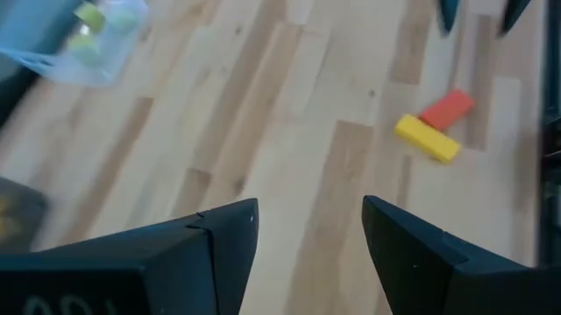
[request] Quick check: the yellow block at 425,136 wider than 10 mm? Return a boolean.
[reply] true
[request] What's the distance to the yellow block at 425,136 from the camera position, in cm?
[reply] 33.3 cm
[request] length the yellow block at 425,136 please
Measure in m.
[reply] 0.072 m
